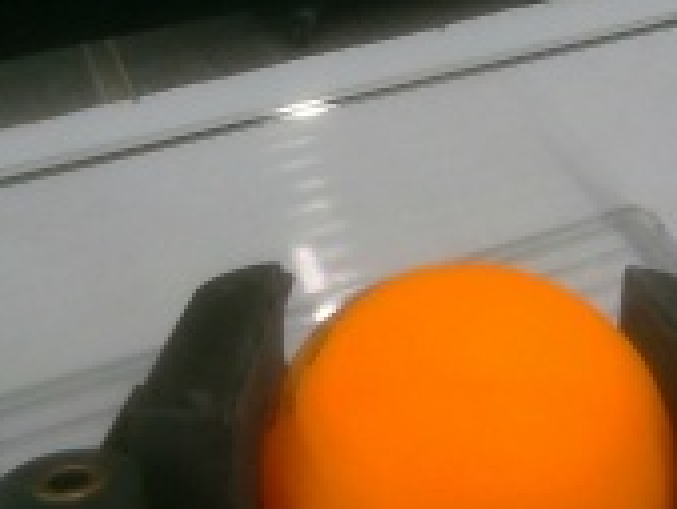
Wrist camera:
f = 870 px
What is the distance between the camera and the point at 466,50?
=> 34.7 centimeters
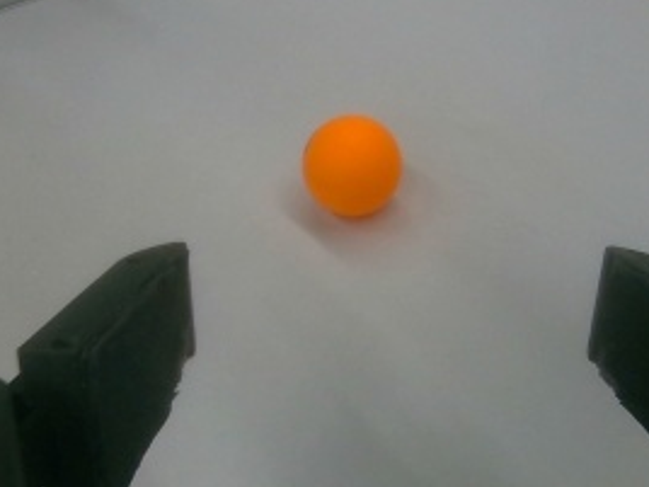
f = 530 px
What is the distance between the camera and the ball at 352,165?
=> 20.0 centimeters
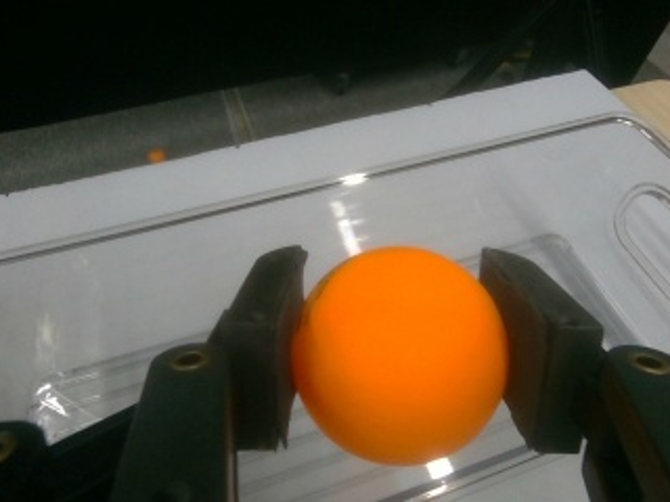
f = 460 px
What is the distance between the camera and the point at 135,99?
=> 109.6 centimeters
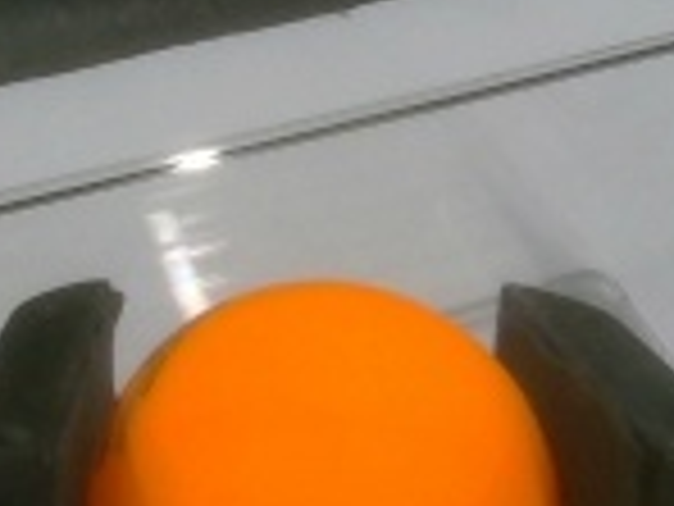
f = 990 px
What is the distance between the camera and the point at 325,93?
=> 29.7 centimeters
